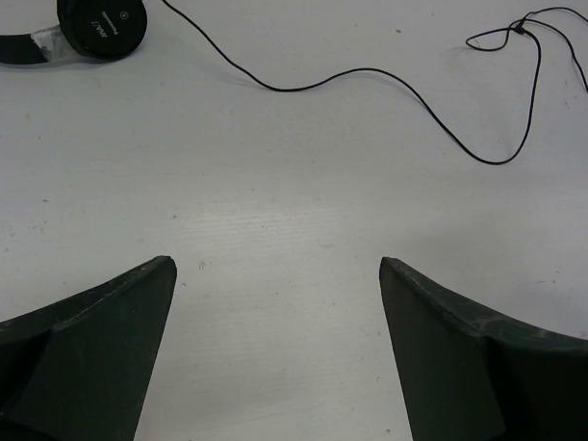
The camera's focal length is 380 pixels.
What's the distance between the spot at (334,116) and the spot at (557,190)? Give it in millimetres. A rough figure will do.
Estimated: 252 millimeters.
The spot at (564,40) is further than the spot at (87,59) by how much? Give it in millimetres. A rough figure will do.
By about 196 millimeters.
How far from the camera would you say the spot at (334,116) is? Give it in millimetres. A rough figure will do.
Somewhere near 377 millimeters.
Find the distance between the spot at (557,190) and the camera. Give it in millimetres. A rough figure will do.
The camera is 401 millimeters from the spot at (557,190).
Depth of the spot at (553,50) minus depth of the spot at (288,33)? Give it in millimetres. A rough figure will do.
Looks like 104 millimeters.
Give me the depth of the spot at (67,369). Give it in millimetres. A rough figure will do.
Roughly 80 millimeters from the viewpoint.
